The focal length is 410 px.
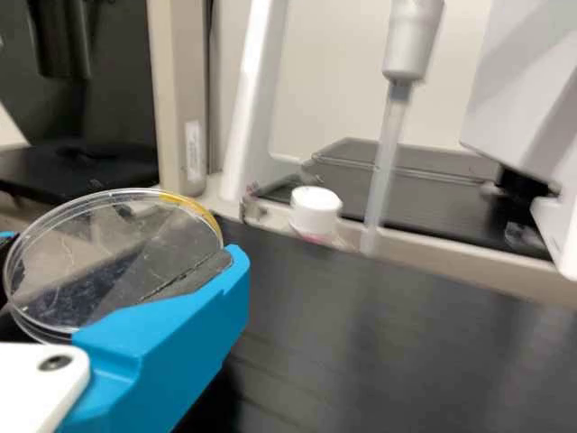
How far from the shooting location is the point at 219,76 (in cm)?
118.2

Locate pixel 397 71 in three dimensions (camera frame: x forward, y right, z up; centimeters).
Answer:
(30.2, 8.1, 10.7)

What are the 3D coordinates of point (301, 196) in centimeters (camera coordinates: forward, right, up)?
(35.8, 1.2, 1.8)

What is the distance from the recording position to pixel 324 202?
1.158ft

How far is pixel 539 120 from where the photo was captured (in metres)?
0.379

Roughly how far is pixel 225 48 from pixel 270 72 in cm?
86.1

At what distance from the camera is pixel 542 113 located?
0.375 metres

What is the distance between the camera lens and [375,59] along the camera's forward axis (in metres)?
1.001

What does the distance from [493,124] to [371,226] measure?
0.822 feet

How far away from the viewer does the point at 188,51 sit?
13.21 inches

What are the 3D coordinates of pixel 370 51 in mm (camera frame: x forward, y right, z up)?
(1000, 203, 402)

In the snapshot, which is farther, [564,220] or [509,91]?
[509,91]

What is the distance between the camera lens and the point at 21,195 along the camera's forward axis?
0.360 metres

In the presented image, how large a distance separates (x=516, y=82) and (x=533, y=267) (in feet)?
0.759

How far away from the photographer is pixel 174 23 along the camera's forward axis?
0.314 m

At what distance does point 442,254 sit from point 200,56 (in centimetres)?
26.7

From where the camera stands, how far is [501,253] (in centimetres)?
33.6

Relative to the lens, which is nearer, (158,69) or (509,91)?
(158,69)

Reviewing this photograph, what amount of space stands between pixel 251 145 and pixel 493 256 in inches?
9.03

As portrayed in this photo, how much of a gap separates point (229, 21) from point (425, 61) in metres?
0.967
